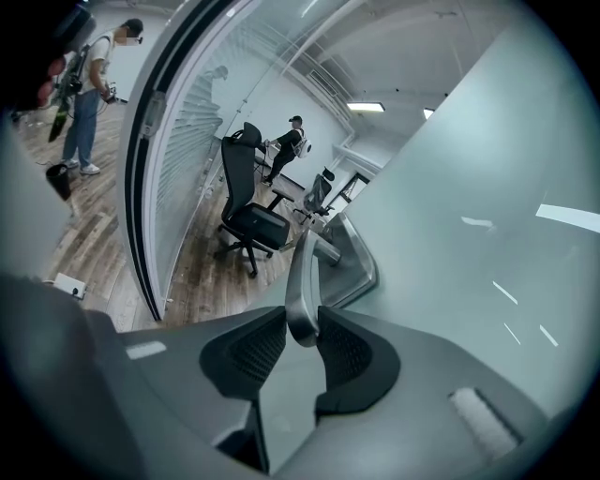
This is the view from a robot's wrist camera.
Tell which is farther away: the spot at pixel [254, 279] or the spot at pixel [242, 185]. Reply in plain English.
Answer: That would be the spot at pixel [254, 279].
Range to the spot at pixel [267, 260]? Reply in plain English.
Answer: That's 1.54 metres.
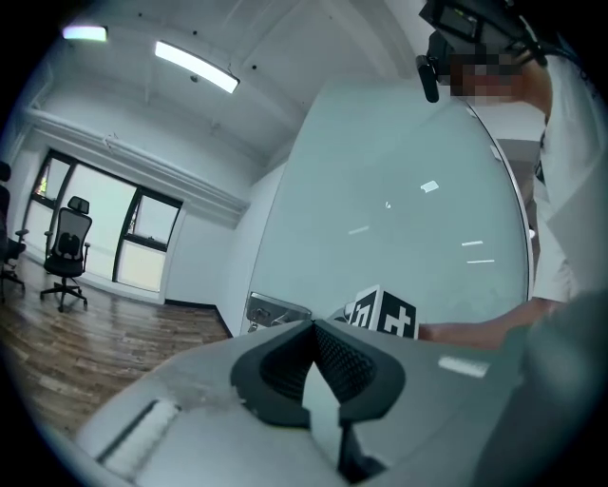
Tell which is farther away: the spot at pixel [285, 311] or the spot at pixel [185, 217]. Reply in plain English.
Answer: That would be the spot at pixel [185, 217].
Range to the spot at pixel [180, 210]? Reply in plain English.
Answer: That's 1.79 metres.
